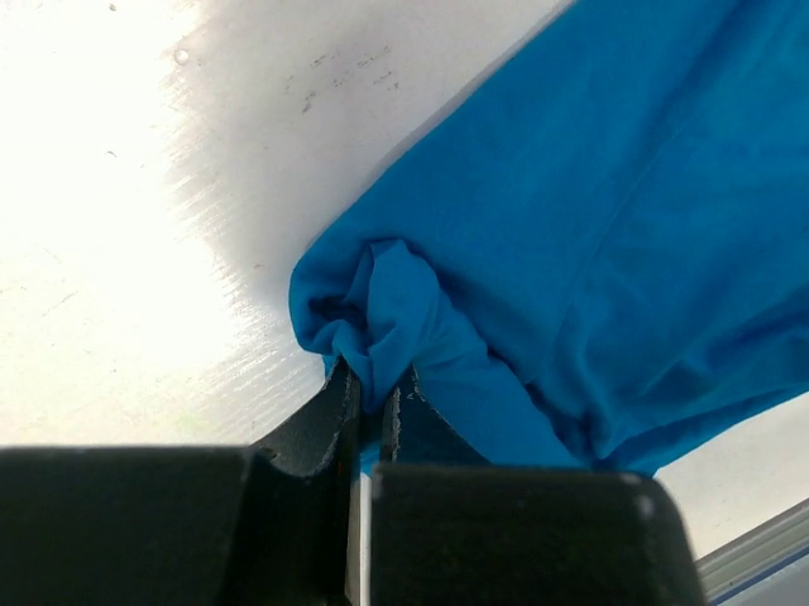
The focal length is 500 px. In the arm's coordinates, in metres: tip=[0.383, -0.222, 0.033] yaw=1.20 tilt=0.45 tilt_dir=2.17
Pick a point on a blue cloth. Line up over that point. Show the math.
Blue cloth: pixel (579, 258)
Where the gripper would land: (372, 335)
Offset right in the picture ≈ 0.070 m
Offset up in the picture ≈ 0.022 m
Picture right, in the arm's axes = (cos(yaw), sin(yaw)) = (cos(1.20), sin(1.20)) = (0.362, 0.932)
Picture up, in the arm's axes = (-sin(yaw), cos(yaw)) = (-0.932, 0.362)
Move = offset right · picture right + offset up · picture up = 0.070 · (0.362, 0.932) + 0.022 · (-0.932, 0.362) = (0.005, 0.073) m
Goal = tip + move = (0.383, -0.222) + (0.005, 0.073) = (0.388, -0.149) m
Length of the move = √(0.005² + 0.073²) = 0.073 m
Lined up before moving (within 0.02 m)? 0.073 ≥ 0.02, so no
